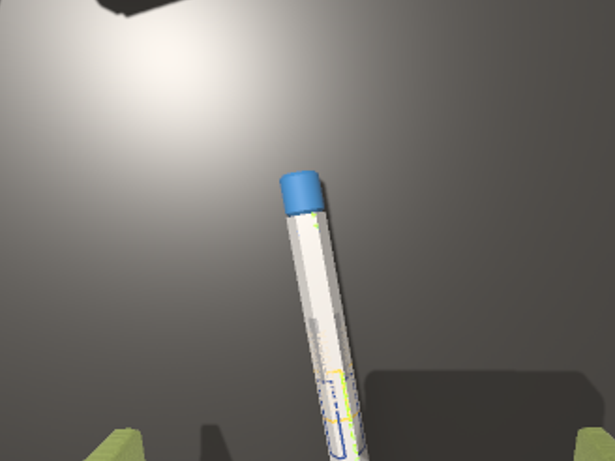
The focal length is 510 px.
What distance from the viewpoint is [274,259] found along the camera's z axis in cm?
14.7

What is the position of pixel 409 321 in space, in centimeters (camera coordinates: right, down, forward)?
(3.1, 2.7, 14.6)

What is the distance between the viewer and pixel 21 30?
14.9 cm

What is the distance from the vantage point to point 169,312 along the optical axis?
0.485ft

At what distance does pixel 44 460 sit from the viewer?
0.488 ft

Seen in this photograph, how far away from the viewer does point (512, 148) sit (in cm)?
14.5

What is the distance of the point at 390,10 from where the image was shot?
147mm

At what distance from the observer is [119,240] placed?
148mm

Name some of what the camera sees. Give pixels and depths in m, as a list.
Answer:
- pencil (330,353): 0.136 m

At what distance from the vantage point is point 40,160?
14.9cm

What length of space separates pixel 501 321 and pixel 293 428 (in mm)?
69

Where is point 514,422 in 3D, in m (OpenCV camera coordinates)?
(0.063, 0.059, 0.145)
